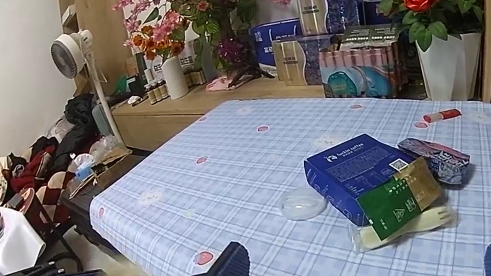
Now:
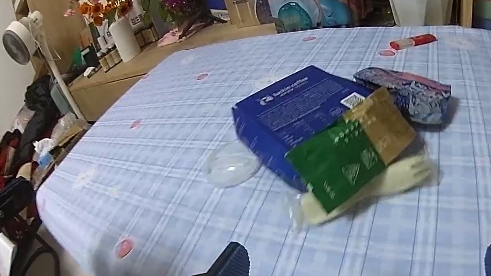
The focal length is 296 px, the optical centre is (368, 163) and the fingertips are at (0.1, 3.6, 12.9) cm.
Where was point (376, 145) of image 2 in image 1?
[415, 197]
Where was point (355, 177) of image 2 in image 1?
[401, 217]
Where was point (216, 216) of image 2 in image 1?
[291, 240]
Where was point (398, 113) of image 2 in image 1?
[431, 175]
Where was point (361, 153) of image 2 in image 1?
[406, 201]
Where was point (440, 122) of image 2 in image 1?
[460, 182]
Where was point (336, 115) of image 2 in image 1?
[387, 175]
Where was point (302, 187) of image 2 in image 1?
[362, 223]
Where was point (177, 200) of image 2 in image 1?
[254, 227]
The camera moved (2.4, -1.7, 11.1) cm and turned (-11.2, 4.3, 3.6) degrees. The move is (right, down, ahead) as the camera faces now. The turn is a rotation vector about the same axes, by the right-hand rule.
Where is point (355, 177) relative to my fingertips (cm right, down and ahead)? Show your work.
Same point in image 1: (401, 217)
Lens distortion: small
Corrected for the turn = (401, 217) rotated by (11.2, -4.3, -3.6) degrees = (380, 157)
Shift in x = 380 - 355 = 25 px
Pixels from centre = 380 - 368 = 12 px
Depth = (focal length · move right - pixels from centre · move ahead) / shift = (296 · 2.4 - 12 · 11.1) / 25 = (710.4 - 133.2) / 25 = 577.2 / 25 = 23.1 cm
Right of the camera = (x - centre x) · depth / focal length = (355 - 368) · 23.1 / 296 = -1.0 cm
Down from the camera = (y - centre y) · depth / focal length = (177 - 163) · 23.1 / 296 = 1.1 cm
Offset = (right, down, depth) - fingertips = (-1.0, 1.1, 23.1) - (0.1, 3.6, 12.9) = (-1.1, -2.5, 10.2) cm
Between the fingers? no
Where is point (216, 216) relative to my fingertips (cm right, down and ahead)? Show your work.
Same point in image 1: (291, 240)
Lens distortion: too large to triangulate
Estimated depth ≈ 25.3 cm
Right of the camera ≈ -14.5 cm
Down from the camera ≈ 5.1 cm
Offset = (right, down, depth) - fingertips = (-14.5, 5.1, 25.3) - (0.1, 3.6, 12.9) = (-14.6, 1.5, 12.4) cm
Between the fingers? no
